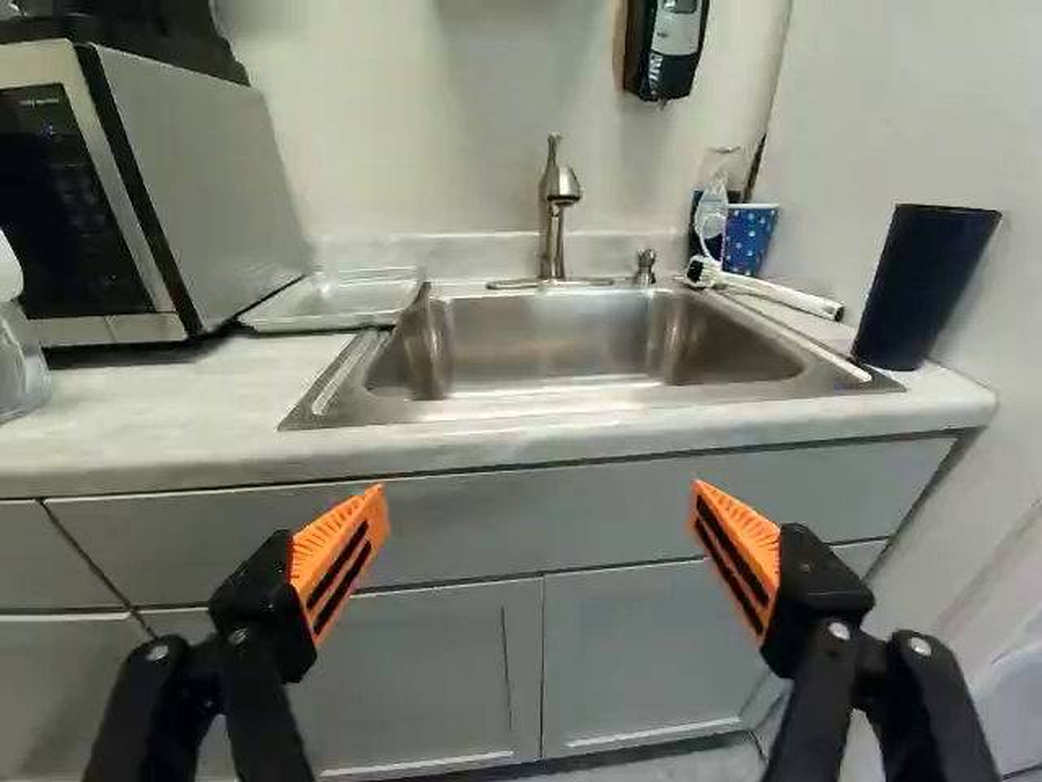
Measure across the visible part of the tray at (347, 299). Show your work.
Real span ≈ 26.0 cm
Opposite edges: (252, 308), (414, 293)
Span in pixels = sqrt((414 - 252)^2 + (308 - 293)^2) = 163 px
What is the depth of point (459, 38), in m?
0.664
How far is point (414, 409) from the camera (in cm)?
37.7
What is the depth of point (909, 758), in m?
0.085
